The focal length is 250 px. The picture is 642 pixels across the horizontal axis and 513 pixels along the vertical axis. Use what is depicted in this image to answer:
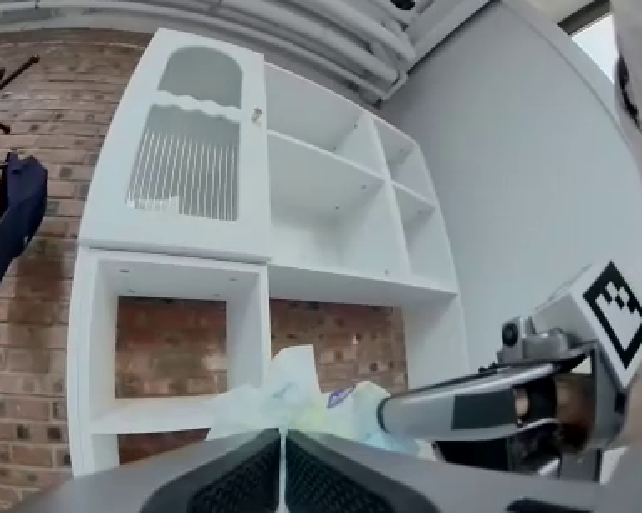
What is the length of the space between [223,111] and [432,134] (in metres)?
1.256

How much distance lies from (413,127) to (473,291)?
1007 millimetres

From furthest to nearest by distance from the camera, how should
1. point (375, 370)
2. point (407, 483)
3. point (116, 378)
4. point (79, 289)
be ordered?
point (375, 370), point (116, 378), point (79, 289), point (407, 483)

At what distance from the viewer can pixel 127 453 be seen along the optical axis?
1.228 feet

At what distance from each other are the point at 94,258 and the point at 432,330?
986 mm

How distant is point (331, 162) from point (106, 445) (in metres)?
0.798

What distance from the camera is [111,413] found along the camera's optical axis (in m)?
0.257

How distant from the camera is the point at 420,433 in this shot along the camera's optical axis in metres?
0.115

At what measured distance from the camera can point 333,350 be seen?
2.698ft

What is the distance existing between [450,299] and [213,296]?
769 mm

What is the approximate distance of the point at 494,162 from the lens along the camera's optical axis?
1.079 meters

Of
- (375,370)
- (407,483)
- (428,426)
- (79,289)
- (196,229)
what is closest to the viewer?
(407,483)

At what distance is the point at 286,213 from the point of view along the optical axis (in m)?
0.826

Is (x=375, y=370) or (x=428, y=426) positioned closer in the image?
(x=428, y=426)

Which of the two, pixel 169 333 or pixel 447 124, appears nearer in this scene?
pixel 169 333

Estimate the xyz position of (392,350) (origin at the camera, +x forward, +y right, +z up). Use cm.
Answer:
(99.3, 30.2, -37.6)

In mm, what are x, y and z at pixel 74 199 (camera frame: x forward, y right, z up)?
(516, -669, 197)

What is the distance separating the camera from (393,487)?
0.049m

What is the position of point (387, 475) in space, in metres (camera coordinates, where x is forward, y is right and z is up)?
(0.055, 0.021, -0.060)

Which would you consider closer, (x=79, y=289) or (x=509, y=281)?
(x=79, y=289)

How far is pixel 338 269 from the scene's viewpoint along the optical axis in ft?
1.749

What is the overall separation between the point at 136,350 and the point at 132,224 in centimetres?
36.7

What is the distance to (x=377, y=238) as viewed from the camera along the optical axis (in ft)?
2.531
